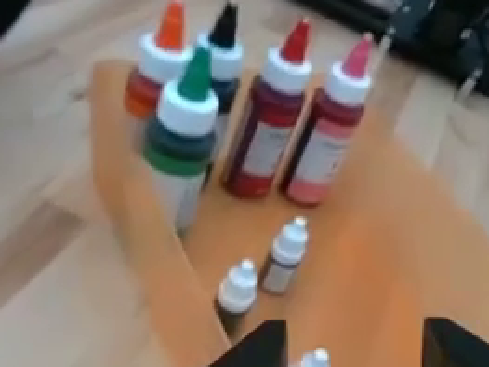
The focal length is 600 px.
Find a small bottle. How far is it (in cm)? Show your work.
Pixel: (290, 241)
Edge pixels: (268, 292), (302, 217)
Size in pixels = √((302 - 268)² + (292 - 217)²) = 82 px
Actual size ≈ 5.0 cm
Distance from the camera = focal length · actual size / size in pixels = 600 · 5.0 / 82 = 36.6 cm
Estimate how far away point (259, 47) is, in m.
0.607
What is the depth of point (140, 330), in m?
0.306
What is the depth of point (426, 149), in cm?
56.8
